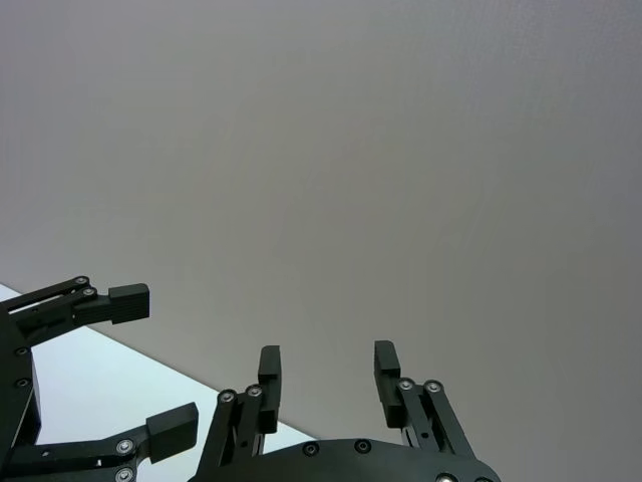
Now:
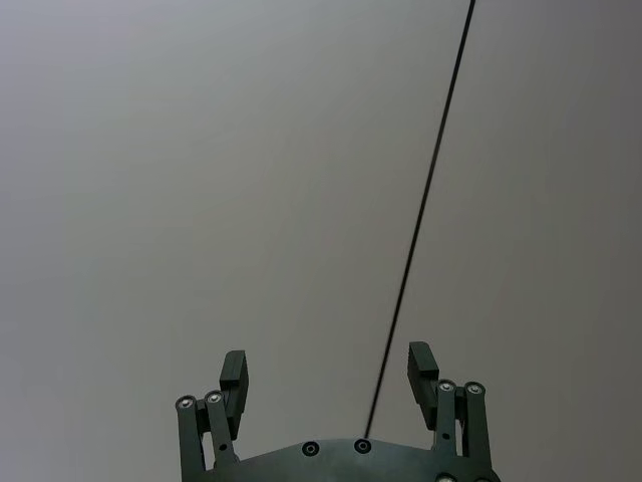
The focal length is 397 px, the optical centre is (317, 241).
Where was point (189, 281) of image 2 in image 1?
[500, 158]
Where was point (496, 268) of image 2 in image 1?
out of view
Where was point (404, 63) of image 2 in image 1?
out of view
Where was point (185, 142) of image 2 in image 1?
out of view
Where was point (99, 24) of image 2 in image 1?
out of view
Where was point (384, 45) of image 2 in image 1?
out of view
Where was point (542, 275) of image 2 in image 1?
out of view
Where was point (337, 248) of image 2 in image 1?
out of view
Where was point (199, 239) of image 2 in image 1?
[523, 90]
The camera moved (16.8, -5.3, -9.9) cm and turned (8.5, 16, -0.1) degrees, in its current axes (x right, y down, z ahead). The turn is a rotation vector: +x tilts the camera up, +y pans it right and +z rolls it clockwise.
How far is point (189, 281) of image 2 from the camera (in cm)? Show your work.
Match in image 1: (500, 158)
Lens distortion: small
Corrected for the turn = (500, 158) rotated by (-8.5, -16, 0.1) degrees = (376, 223)
Parallax in x = 376 − 189 = 187 px
Pixels from centre = 376 − 317 = 59 px
Depth = (focal length × move right − pixels from centre × move ahead) / parallax = (397 × 16.8 − 59 × (-9.9)) / 187 = (6669.6 − (-584.1)) / 187 = 7253.7 / 187 = 38.8 cm
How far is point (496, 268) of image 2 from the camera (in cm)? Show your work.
Match in image 1: out of view, so can't triangulate
Estimated depth ≈ 33.2 cm
